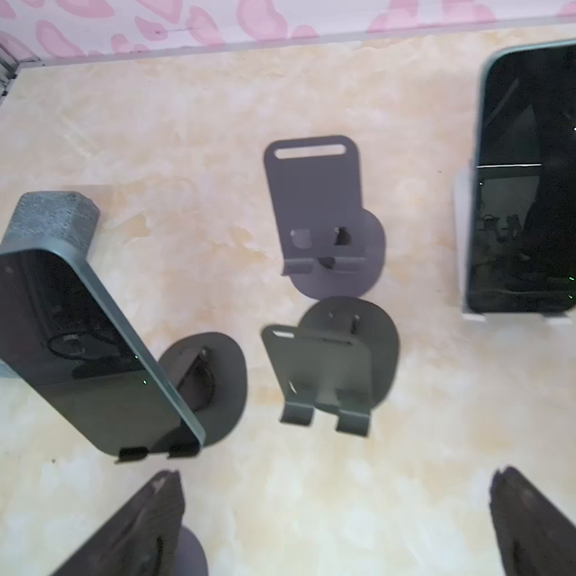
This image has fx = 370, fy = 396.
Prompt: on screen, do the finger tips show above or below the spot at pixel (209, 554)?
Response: Above

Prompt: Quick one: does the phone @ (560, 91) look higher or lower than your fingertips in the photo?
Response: Higher

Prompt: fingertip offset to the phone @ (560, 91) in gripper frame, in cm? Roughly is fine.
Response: 11 cm to the right, then 8 cm up, then 13 cm forward

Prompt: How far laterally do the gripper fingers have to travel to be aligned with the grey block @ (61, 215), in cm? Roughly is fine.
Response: 25 cm to the left

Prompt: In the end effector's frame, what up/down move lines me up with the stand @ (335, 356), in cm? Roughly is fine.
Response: 3 cm down

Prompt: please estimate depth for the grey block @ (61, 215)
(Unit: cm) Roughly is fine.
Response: Approximately 34 cm

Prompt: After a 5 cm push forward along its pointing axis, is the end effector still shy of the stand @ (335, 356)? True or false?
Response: True

